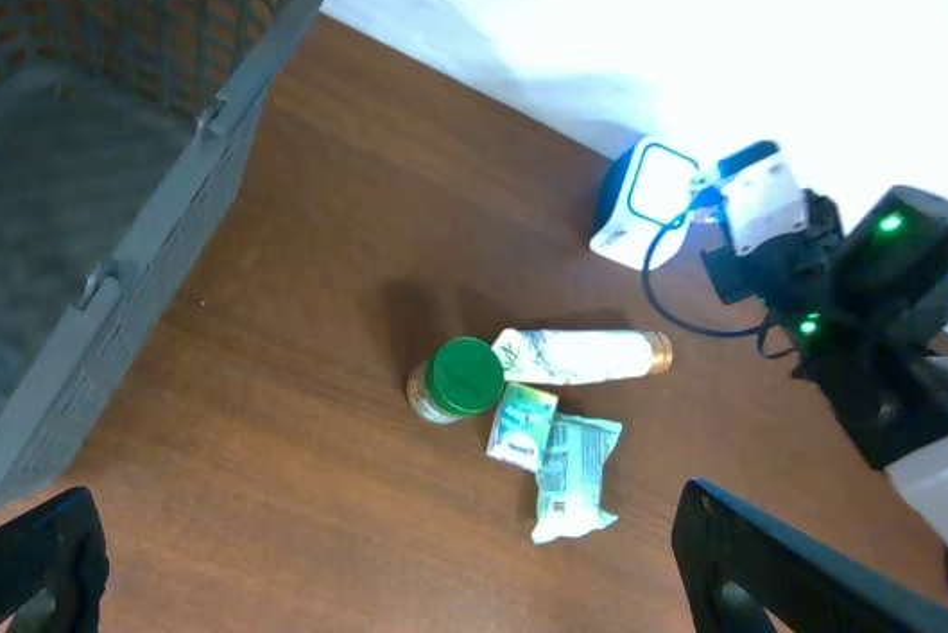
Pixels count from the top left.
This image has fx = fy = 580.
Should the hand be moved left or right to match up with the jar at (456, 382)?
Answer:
Right.
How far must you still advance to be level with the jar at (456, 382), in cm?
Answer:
35.2 cm.
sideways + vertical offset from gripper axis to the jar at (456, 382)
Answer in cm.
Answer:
5.3 cm to the right, then 20.3 cm down.
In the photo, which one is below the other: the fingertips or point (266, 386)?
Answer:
The fingertips.
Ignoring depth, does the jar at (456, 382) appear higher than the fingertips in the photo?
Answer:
Yes.
